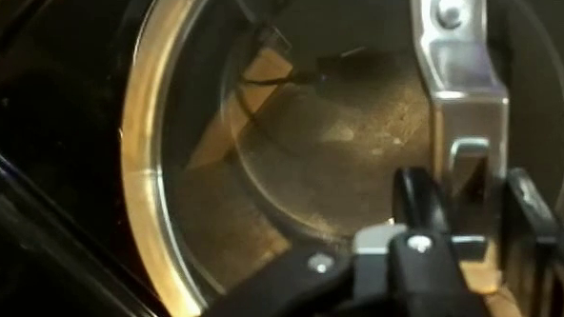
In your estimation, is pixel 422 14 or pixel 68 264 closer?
pixel 422 14

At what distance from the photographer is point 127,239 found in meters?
0.45

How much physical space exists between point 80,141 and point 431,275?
35.2 centimetres

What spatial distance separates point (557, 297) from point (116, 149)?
1.127 ft

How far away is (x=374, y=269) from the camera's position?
0.421ft

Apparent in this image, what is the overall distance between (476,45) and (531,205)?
0.142 ft

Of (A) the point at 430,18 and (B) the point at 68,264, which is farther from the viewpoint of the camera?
(B) the point at 68,264

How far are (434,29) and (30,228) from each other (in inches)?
13.00

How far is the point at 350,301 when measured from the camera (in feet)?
0.39

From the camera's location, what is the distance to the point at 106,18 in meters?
0.42

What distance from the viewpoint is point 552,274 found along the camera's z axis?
12.9cm

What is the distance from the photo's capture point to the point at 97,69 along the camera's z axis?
423mm

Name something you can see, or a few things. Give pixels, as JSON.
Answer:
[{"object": "lid", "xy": [338, 91]}]

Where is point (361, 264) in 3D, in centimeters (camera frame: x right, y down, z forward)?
(1.5, 2.0, 12.9)

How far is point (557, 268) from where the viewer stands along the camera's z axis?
0.412ft

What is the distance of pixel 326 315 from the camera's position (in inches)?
4.50

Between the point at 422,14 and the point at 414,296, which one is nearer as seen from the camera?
the point at 414,296

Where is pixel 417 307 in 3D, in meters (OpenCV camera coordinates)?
(0.020, 0.022, 0.101)
